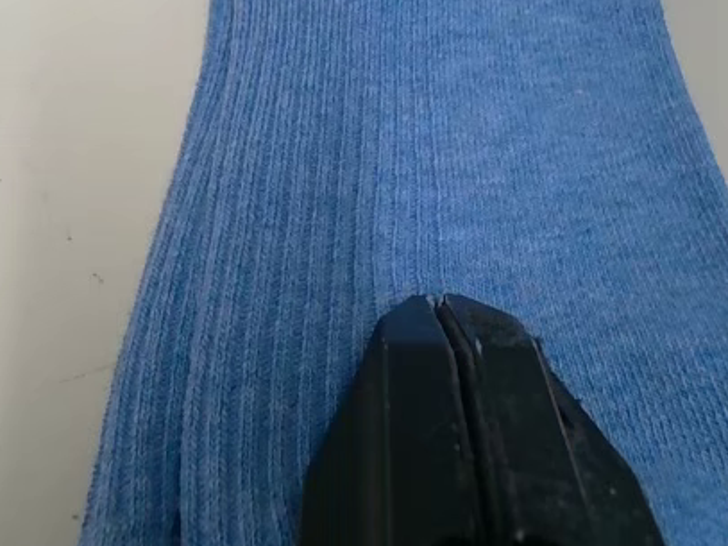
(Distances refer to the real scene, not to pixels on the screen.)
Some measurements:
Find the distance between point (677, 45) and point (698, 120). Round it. Around 2cm.
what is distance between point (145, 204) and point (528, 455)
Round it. I get 7cm.
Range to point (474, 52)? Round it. Depth: 12cm.
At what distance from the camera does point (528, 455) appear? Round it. I'd say 6cm.
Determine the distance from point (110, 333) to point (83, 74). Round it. Around 5cm.
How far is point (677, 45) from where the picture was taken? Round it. Estimated at 12cm.
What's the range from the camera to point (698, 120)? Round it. Roughly 11cm.
